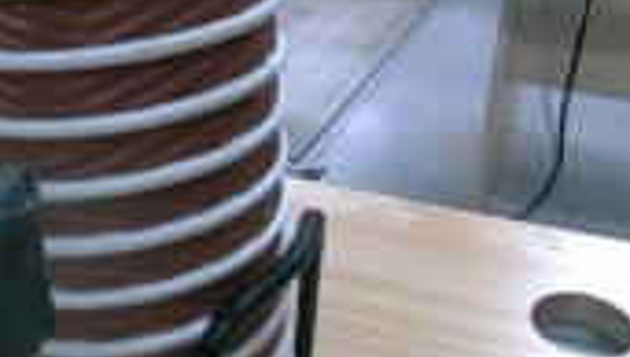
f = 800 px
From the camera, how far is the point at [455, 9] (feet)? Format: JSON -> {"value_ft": 10.1}
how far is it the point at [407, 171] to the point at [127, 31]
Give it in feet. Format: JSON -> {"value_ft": 5.8}
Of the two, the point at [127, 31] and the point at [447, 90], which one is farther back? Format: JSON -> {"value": "point at [447, 90]"}
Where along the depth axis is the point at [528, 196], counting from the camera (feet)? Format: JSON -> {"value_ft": 5.8}
